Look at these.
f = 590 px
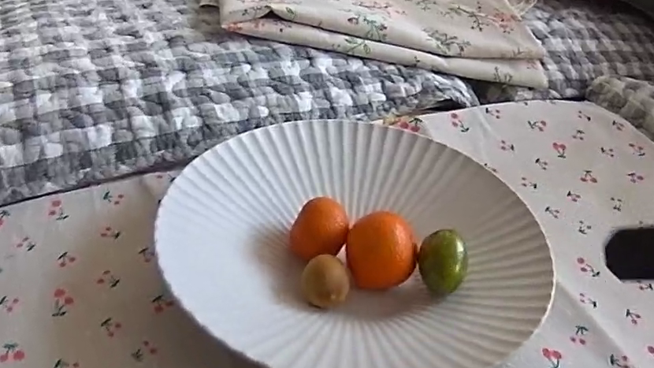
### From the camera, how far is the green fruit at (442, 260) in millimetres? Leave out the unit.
299

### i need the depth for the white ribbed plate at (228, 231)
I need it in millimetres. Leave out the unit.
325

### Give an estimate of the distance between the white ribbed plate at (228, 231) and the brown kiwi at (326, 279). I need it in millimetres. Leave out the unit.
65

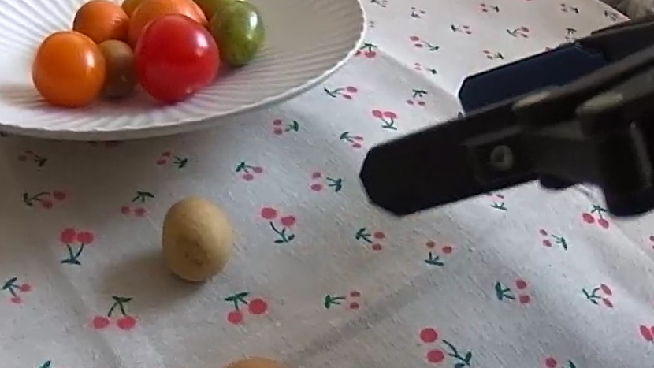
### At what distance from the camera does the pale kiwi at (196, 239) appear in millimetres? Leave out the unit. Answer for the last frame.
189

